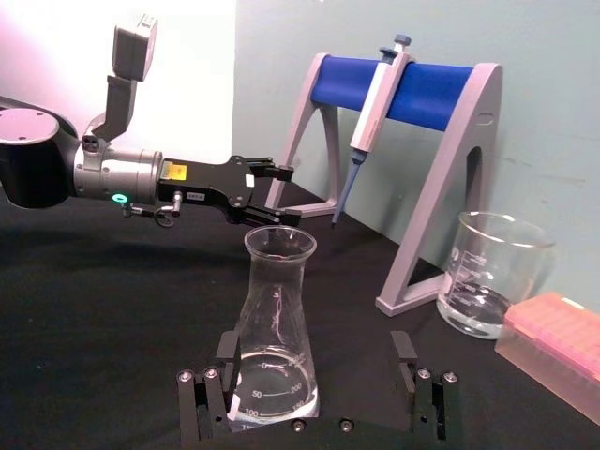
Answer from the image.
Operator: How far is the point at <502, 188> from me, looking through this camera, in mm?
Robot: About 449 millimeters
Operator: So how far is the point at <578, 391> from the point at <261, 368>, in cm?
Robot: About 28.2 centimeters
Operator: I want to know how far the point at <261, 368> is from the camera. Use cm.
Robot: About 23.9 centimeters
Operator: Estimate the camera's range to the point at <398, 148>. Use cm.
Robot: About 58.0 centimeters
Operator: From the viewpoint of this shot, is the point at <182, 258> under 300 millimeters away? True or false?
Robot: False
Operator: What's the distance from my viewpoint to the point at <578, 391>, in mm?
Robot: About 316 millimeters
